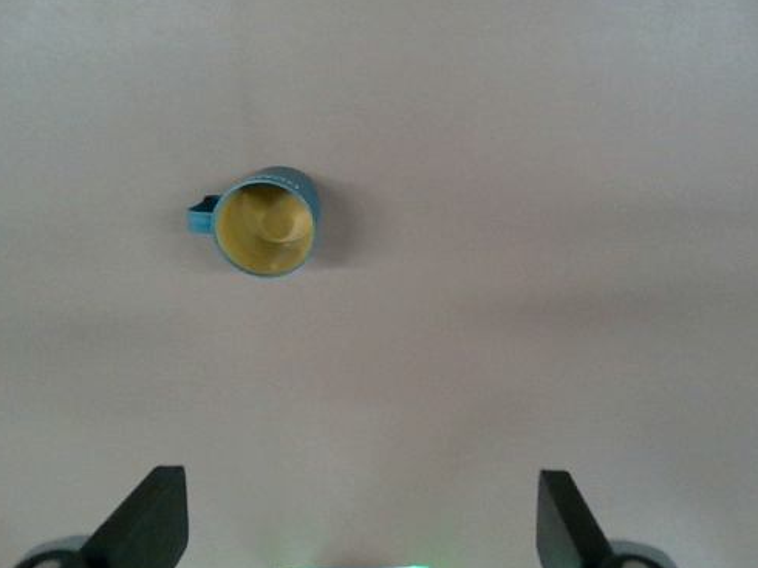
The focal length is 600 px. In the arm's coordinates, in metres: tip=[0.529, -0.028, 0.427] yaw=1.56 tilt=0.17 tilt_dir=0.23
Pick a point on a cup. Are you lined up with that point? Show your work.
Cup: at (260, 223)
Spot straight below the gripper: (372, 205)
Gap right in the picture ≈ -0.108 m
Gap up in the picture ≈ -0.015 m
Picture right, in the arm's axes = (cos(yaw), sin(yaw)) = (cos(1.56), sin(1.56)) = (0.011, 1.000)
Picture up, in the arm's axes = (-sin(yaw), cos(yaw)) = (-1.000, 0.011)
Move = gap right × picture right + gap up × picture up = -0.108 × (0.011, 1.000) + (-0.015) × (-1.000, 0.011) = (0.014, -0.108) m
Goal = tip + move = (0.529, -0.028) + (0.014, -0.108) = (0.543, -0.136) m
Distance to move = √(0.014² + (-0.108)²) = 0.109 m
Lined up (within 0.02 m)? 0.109 ≥ 0.02, so no
